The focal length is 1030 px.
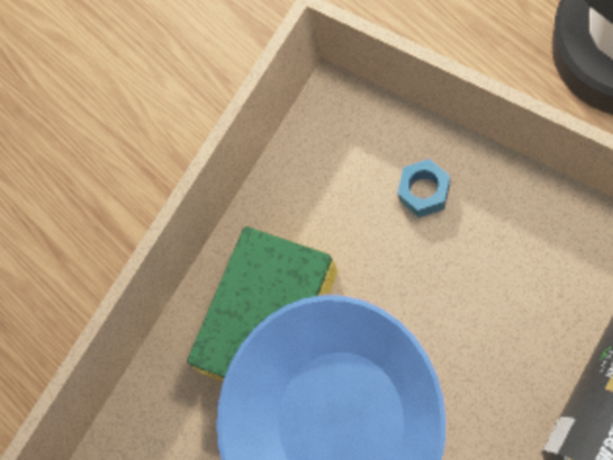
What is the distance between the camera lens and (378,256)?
0.695m

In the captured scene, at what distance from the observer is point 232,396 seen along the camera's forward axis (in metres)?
0.637

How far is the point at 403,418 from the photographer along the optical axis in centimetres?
59.7

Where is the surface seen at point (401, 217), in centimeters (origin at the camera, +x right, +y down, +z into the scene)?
(6.5, -0.9, 70.1)

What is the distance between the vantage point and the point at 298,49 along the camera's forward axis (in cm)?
70.4

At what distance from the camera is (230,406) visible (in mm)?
636

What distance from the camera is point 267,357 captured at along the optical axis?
635 millimetres

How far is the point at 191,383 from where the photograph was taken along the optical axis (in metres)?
0.688

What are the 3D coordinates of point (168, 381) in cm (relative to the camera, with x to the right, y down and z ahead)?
(-9.2, 10.0, 69.1)

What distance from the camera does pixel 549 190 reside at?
69.1 centimetres

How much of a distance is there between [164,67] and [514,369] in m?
0.336

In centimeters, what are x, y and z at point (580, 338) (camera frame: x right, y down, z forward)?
(17.7, 7.0, 65.6)

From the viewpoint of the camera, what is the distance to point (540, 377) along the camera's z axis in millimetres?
653
